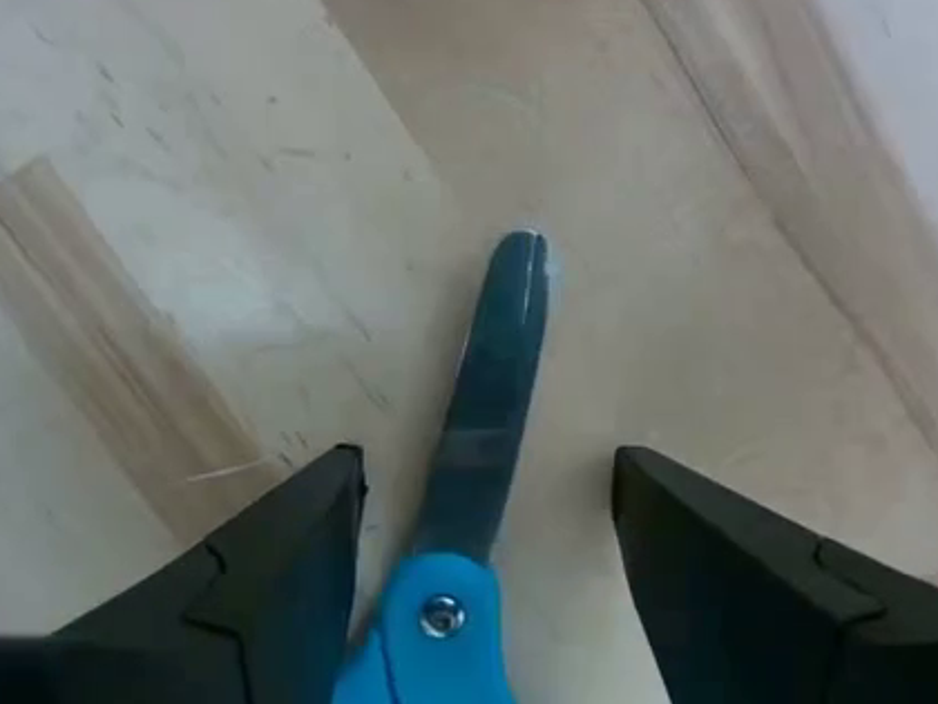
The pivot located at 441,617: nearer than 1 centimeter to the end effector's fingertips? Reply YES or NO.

NO

